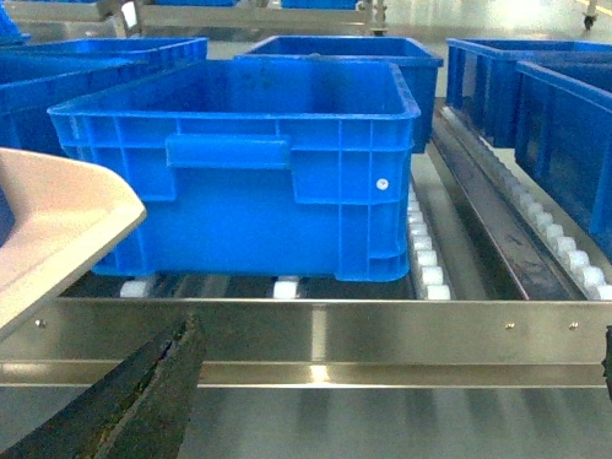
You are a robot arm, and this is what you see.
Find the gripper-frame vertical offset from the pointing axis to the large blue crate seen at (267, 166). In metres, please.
The TCP, moving up or down in the gripper's own frame to center on the large blue crate seen at (267, 166), needs to go 0.091 m down.
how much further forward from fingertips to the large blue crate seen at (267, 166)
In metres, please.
The large blue crate seen at (267, 166) is 0.296 m ahead.
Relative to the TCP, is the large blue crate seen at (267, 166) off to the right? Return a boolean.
False
